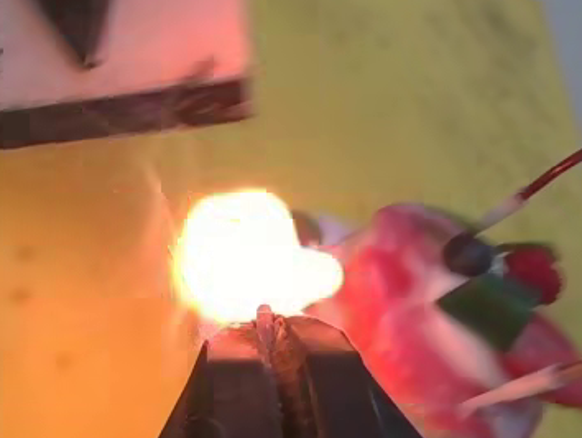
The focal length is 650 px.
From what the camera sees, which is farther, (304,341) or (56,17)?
(56,17)

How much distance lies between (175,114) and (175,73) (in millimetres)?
10

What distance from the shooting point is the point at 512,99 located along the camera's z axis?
465mm

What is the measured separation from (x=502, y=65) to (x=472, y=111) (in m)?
0.082

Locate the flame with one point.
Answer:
(247, 256)

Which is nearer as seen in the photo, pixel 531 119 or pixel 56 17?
pixel 56 17

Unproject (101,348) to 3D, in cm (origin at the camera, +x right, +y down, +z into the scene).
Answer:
(-5.9, 4.0, 19.2)

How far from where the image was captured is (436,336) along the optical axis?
0.594ft

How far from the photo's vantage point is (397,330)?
0.598ft

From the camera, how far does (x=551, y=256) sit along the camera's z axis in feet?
0.659

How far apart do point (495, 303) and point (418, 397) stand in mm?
33

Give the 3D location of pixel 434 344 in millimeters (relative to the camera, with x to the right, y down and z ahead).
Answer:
(39, 35, 180)

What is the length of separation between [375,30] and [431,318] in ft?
0.842

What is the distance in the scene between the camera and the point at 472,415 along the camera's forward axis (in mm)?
179

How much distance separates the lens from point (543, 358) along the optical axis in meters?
0.185

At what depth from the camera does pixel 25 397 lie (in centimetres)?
17.1

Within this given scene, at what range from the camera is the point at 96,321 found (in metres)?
0.195

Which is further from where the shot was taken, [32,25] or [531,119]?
[531,119]
